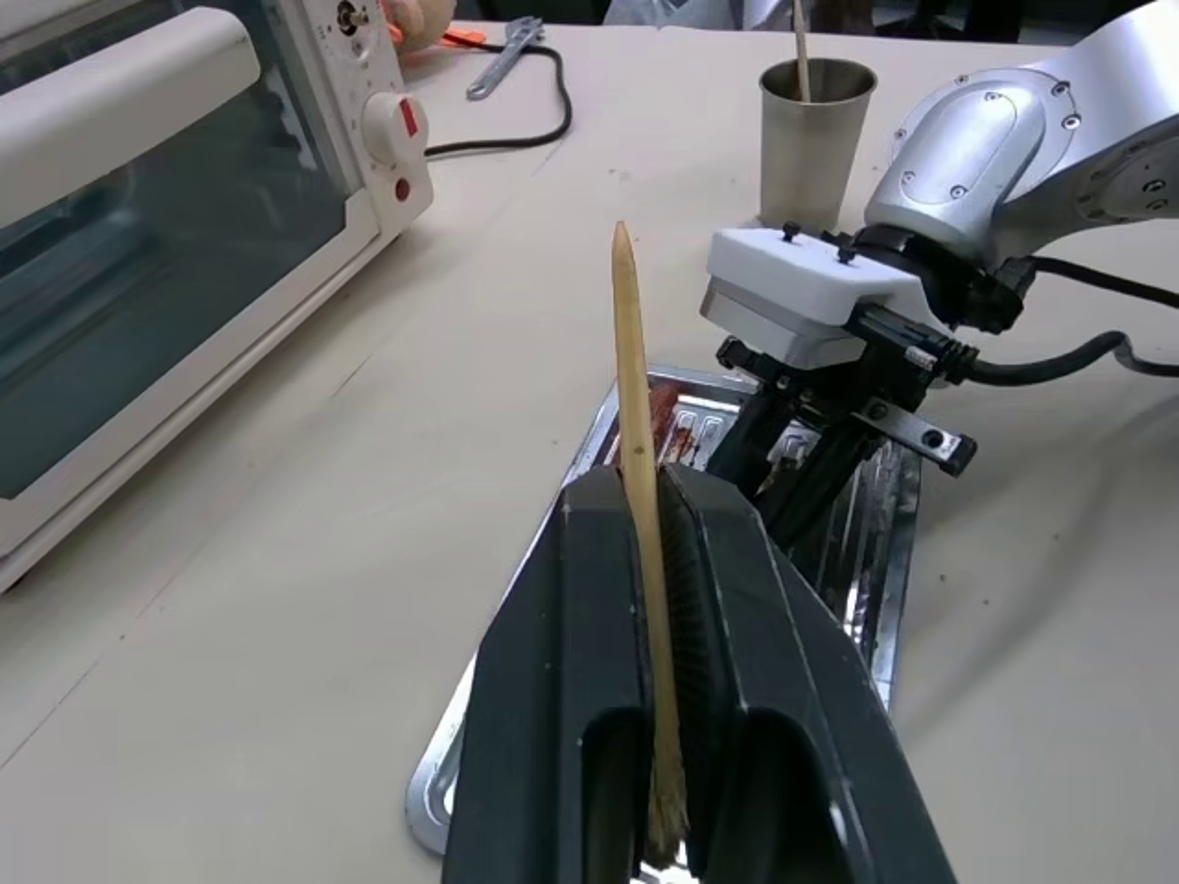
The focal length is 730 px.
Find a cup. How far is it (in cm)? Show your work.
Location: (807, 139)
Edge pixels: (762, 145), (856, 146)
Size in pixels = √((856 - 762)² + (146 - 145)²) = 94 px
Real size ≈ 5.2 cm
Distance = focal length × real size / size in pixels = 730 × 5.2 / 94 = 40.4 cm
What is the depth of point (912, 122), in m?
0.296
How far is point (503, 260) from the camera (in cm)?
44.1
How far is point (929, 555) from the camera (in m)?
0.264
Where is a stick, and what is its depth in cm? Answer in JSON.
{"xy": [636, 446], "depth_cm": 9.8}
